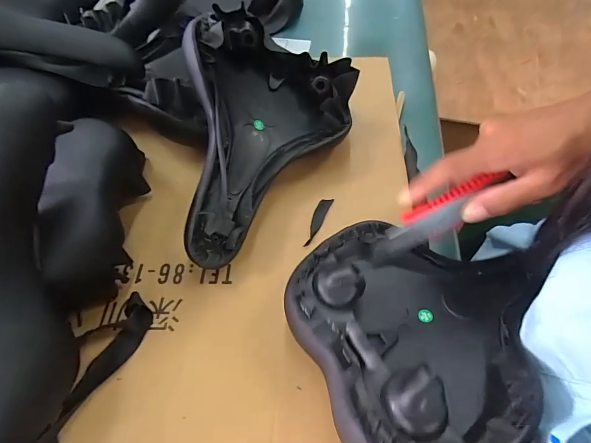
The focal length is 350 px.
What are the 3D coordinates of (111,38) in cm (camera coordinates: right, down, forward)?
(-18.9, -18.9, 37.2)

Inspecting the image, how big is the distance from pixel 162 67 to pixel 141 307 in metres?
0.29

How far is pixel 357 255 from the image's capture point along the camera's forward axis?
0.28 meters

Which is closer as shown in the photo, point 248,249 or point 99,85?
point 248,249

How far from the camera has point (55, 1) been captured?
1.864 ft

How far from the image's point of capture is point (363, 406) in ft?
0.63

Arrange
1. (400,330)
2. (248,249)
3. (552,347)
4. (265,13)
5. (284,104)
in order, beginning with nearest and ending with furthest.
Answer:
1. (552,347)
2. (400,330)
3. (248,249)
4. (284,104)
5. (265,13)

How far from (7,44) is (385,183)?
0.40 metres

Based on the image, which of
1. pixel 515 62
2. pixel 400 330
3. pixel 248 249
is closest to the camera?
pixel 400 330

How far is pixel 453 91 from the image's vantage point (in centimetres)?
70.6

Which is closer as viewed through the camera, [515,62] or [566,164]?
[566,164]

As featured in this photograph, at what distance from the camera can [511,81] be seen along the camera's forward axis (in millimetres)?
724

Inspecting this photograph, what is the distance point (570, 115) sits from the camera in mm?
217

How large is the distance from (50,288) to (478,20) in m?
1.07

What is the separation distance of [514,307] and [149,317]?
28.6 cm

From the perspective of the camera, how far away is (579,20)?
0.83 metres

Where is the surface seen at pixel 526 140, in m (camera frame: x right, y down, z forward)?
(0.154, -0.054, 0.220)

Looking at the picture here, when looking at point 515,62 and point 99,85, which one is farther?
point 515,62

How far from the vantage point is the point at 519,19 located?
2.871ft

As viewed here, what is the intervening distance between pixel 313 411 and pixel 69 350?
0.18 metres

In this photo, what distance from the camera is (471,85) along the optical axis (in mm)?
714

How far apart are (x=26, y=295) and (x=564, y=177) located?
35.8 cm

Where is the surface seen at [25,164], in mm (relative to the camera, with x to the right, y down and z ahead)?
(-175, -37, 238)
